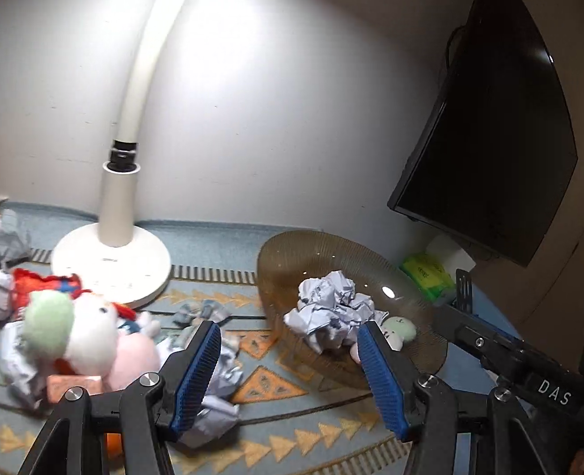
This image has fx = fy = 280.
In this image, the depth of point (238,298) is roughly 334 mm.
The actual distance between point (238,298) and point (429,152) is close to 330 mm.
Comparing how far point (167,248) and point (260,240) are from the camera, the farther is point (260,240).
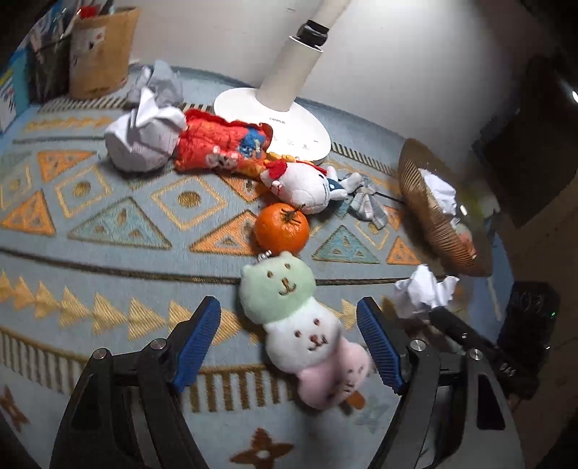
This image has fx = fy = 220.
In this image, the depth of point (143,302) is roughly 112 mm.
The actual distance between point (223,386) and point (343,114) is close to 413 mm.
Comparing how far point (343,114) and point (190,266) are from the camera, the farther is point (343,114).
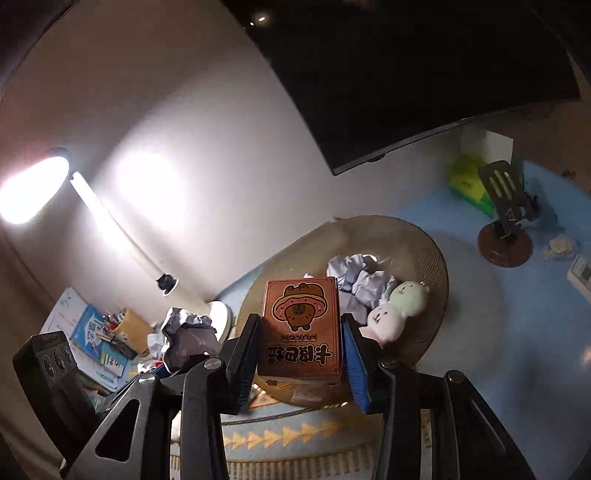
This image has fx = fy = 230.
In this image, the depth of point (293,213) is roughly 403 mm.
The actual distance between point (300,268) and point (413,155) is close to 293 mm.
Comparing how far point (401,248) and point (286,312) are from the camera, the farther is point (401,248).
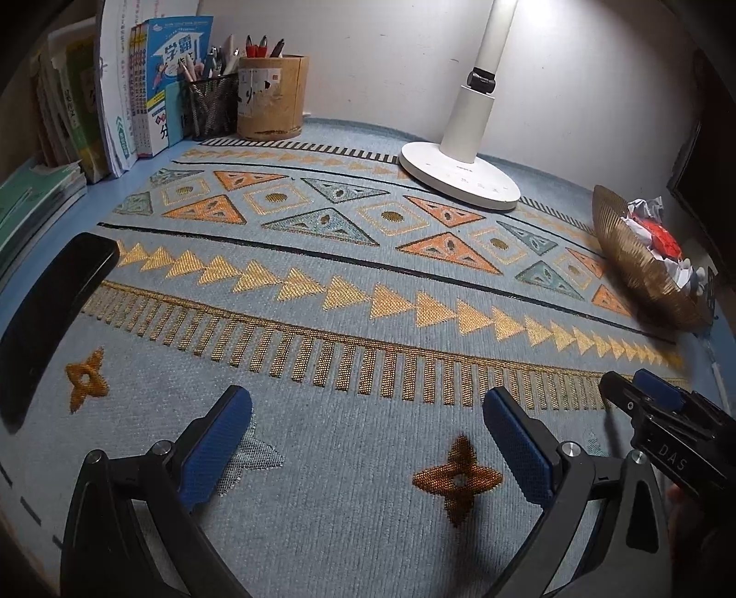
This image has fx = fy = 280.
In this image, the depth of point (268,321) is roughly 140 mm.
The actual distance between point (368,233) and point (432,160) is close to 166 mm.
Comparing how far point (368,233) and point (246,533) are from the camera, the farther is point (368,233).
